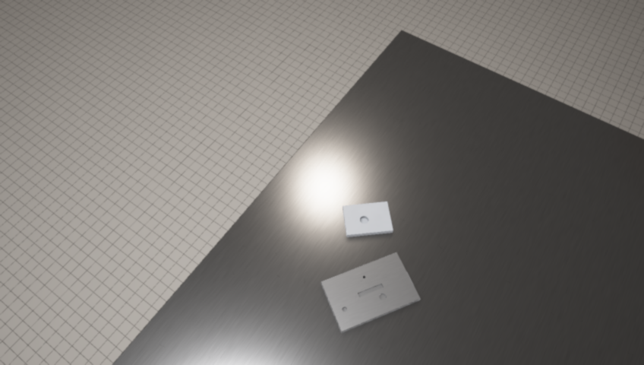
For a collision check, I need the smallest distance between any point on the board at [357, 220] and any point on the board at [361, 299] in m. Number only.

0.042

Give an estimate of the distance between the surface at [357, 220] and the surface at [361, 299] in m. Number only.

0.147

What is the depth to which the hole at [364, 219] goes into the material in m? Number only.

0.009

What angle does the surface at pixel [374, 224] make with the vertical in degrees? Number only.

90

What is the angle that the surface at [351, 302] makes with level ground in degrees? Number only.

0

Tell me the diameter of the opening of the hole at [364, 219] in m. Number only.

0.016

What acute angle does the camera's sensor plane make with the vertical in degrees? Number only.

60

